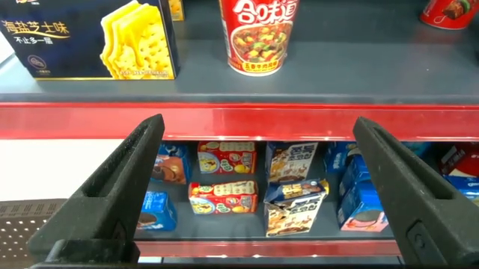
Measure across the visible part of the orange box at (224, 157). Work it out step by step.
Real size ~ 14.6 cm
Edge pixels: (198, 157), (256, 157)
Size in the image = 256 - 198 = 58 px
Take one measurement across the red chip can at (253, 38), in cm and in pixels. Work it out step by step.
Real size ~ 6.9 cm
Edge pixels: (224, 38), (289, 38)
Size in the image = 289 - 224 = 65 px
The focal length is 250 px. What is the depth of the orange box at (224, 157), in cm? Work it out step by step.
Distance from the camera = focal length * real size / size in the image = 250 * 14.6 / 58 = 62.9 cm
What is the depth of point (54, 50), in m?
0.246
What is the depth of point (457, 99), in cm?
25.8
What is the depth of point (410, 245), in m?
0.084
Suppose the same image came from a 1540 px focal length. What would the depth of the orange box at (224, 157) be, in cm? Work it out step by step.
Distance from the camera = focal length * real size / size in the image = 1540 * 14.6 / 58 = 387.7 cm
